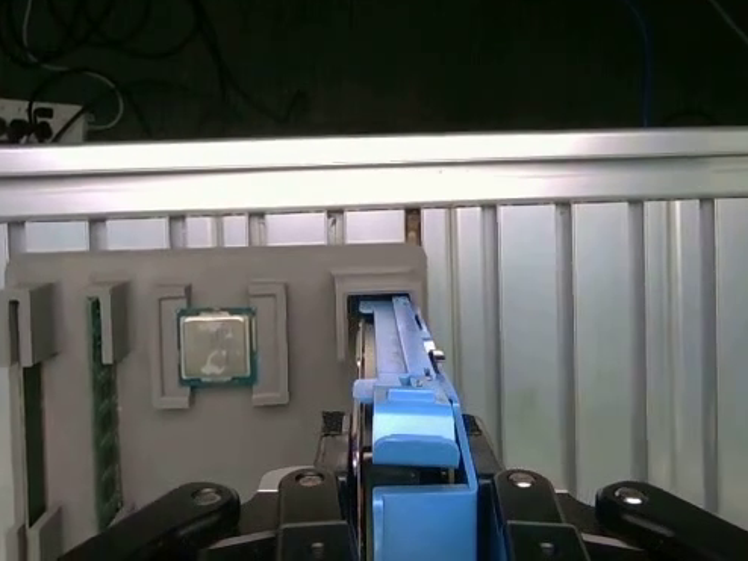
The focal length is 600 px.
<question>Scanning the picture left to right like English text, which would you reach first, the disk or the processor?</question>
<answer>the processor</answer>
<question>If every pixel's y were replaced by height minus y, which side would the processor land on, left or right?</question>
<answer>left</answer>
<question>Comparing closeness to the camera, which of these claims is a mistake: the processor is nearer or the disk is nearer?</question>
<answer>the processor is nearer</answer>
